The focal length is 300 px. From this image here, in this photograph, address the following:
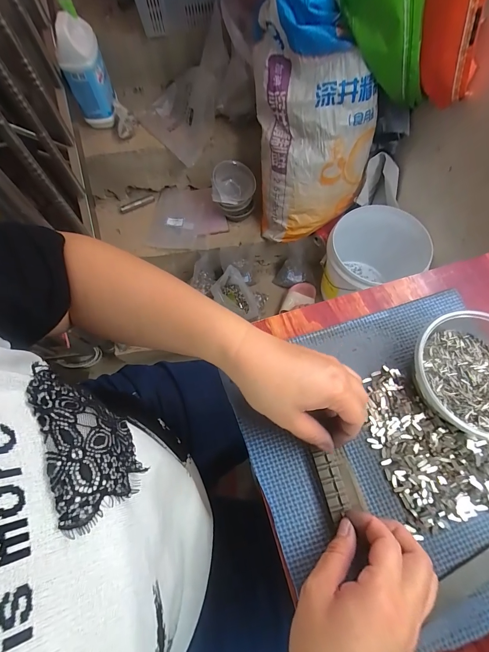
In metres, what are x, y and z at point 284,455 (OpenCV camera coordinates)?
(0.037, 0.122, 0.285)

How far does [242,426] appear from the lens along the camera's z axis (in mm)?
295

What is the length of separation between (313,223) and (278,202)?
0.121 m

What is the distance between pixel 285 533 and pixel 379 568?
0.279ft

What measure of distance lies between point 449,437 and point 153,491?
0.265 meters

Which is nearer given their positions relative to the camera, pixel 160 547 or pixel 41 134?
pixel 160 547

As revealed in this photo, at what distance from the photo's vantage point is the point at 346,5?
54.8 cm

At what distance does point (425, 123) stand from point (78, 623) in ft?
3.562

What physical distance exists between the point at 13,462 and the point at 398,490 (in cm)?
29.2

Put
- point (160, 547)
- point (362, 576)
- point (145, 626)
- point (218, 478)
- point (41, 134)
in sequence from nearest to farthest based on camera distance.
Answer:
point (145, 626) < point (362, 576) < point (160, 547) < point (218, 478) < point (41, 134)

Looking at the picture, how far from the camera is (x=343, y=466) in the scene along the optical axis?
0.918 feet

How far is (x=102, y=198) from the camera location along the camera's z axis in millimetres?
1080

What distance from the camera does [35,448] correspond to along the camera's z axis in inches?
6.32

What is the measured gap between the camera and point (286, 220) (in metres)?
0.894

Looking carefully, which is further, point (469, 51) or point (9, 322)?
point (469, 51)

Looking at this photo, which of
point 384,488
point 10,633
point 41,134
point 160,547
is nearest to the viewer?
point 10,633

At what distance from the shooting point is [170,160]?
948 millimetres

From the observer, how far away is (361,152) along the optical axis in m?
0.775

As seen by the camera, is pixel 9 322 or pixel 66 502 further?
pixel 9 322

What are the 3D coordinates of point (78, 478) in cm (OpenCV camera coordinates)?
(-9.4, 8.6, 17.2)

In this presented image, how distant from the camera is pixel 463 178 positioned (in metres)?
0.732

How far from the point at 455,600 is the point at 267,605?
8.61 inches

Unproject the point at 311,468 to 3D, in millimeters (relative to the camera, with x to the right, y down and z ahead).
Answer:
(62, 132, 281)
